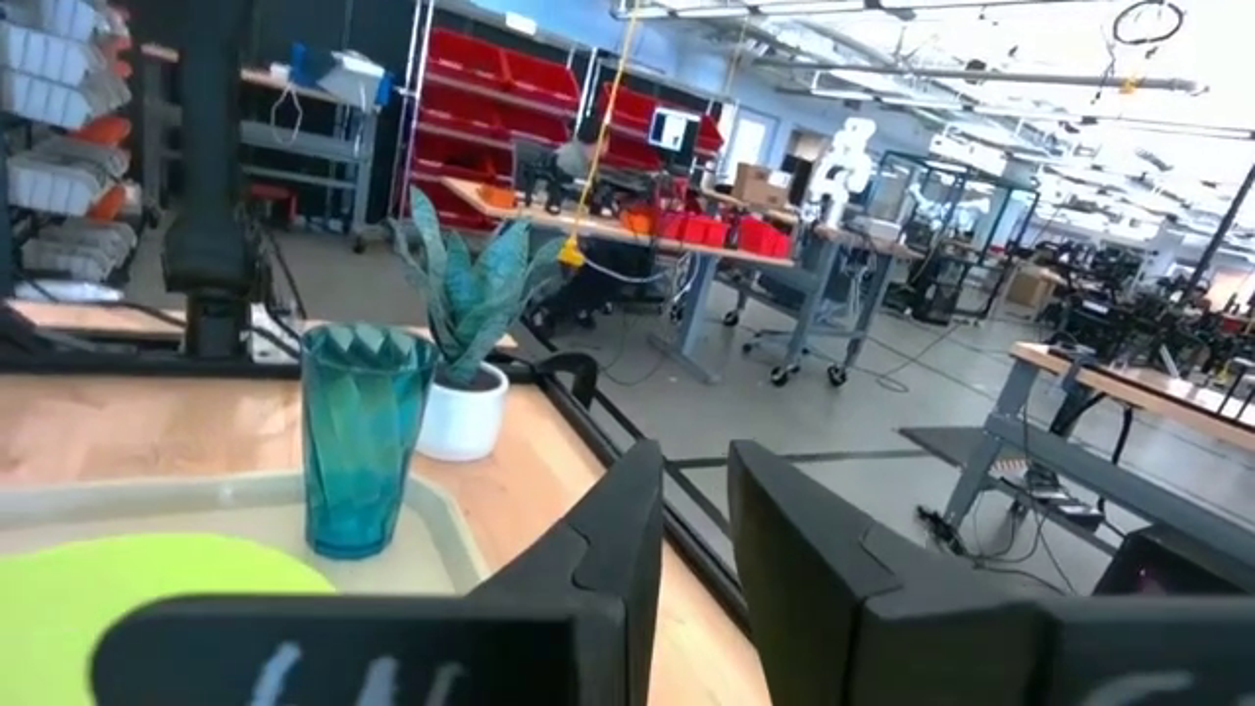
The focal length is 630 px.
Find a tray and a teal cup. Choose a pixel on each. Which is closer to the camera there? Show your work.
Tray: pixel (246, 506), depth ≈ 46.6 cm
Teal cup: pixel (363, 477), depth ≈ 42.1 cm
Compare the depths: 42.1 < 46.6
Closer to the camera: teal cup
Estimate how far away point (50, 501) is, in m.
0.40
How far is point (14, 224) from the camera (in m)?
2.01
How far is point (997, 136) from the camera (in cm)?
509.5
